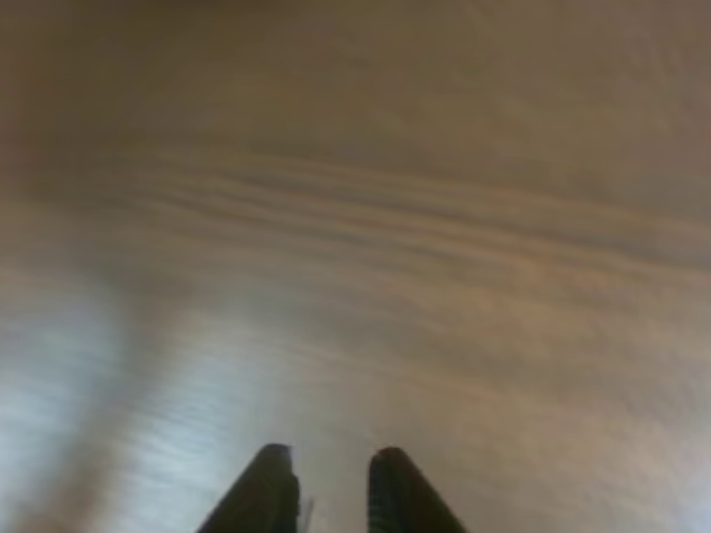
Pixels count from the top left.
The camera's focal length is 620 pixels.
distance camera the spot at (160, 73)
Answer in millimetres. Approximately 352 millimeters.
i need the depth for the spot at (16, 165)
Answer in millimetres. Approximately 415 millimeters.
Verify: the spot at (59, 467) has smaller depth from the camera than the spot at (605, 257). (yes/no) No.
Could you work out the distance between the spot at (692, 57) and the spot at (160, 73) in millimetres? Approximately 272 millimeters.
